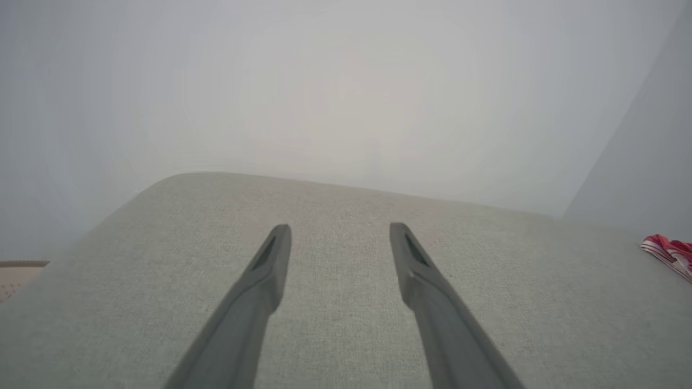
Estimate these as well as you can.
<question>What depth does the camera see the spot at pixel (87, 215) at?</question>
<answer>Roughly 0.664 meters from the viewpoint.</answer>
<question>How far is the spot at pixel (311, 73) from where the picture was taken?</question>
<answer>It's 0.521 meters away.</answer>
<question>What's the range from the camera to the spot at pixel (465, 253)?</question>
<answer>Roughly 0.295 meters.</answer>
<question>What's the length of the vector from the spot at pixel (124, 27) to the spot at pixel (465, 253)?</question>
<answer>Approximately 0.670 meters.</answer>
